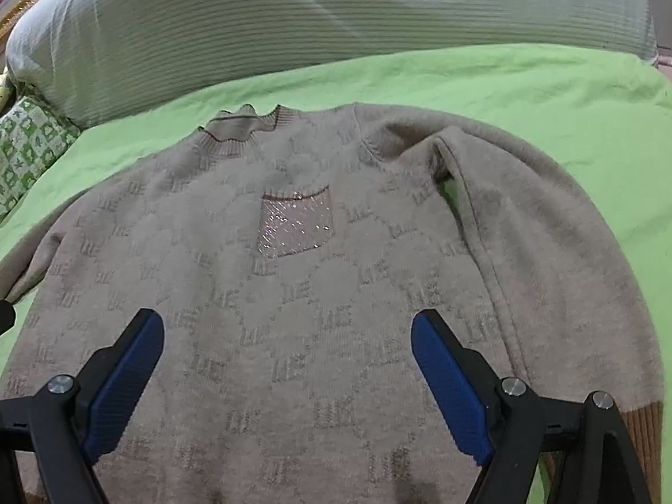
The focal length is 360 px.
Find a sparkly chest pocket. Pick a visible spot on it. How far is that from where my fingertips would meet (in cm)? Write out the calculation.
Where the fingertips would meet: pixel (291, 315), depth: about 12.9 cm
Sparkly chest pocket: pixel (294, 223), depth: about 34.1 cm
Forward = object depth - fingertip depth = 34.1 - 12.9 = 21.2 cm
Right of the fingertips: about 0.5 cm
Down from the fingertips: about -3.1 cm
Total distance = sqrt(forward^2 + right^2 + down^2) = sqrt(21.2^2 + 0.5^2 + (-3.1)^2) = 21.4 cm
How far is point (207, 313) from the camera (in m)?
0.276
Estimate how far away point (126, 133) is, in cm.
61.9
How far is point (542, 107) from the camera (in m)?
0.355
